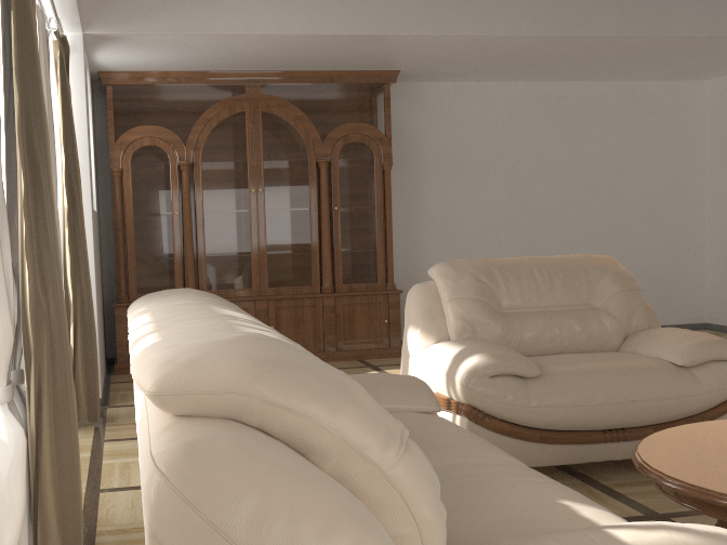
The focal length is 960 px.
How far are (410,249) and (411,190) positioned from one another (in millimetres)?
508

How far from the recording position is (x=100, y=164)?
7.75 meters

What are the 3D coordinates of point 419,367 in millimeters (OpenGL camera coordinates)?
(249, -426, -4320)

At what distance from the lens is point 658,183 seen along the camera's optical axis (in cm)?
898

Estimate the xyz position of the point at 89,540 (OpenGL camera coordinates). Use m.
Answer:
(-0.97, -0.94, -3.31)

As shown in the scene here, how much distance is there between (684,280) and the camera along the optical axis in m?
9.09

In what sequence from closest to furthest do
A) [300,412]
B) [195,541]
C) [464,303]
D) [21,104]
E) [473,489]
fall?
[195,541] < [300,412] < [473,489] < [21,104] < [464,303]

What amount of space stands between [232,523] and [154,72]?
640 cm

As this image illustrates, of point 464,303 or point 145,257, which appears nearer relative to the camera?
point 464,303

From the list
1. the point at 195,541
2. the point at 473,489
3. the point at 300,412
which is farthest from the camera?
the point at 473,489

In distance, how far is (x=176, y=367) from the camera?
1.41 metres

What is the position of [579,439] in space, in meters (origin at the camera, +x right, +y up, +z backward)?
(0.87, -0.67, -3.90)

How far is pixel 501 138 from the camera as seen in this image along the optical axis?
338 inches

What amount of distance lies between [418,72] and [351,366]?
245 centimetres

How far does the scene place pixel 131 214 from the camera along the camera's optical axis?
7277mm

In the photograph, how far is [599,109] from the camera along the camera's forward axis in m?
8.81

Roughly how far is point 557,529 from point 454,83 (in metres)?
6.97

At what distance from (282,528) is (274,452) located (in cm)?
12

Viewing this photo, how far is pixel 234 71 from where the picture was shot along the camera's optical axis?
7.38m

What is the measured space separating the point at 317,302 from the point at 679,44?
3.28 m

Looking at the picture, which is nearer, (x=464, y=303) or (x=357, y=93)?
(x=464, y=303)

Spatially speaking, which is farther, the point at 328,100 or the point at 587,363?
the point at 328,100

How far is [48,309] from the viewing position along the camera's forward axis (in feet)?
9.74
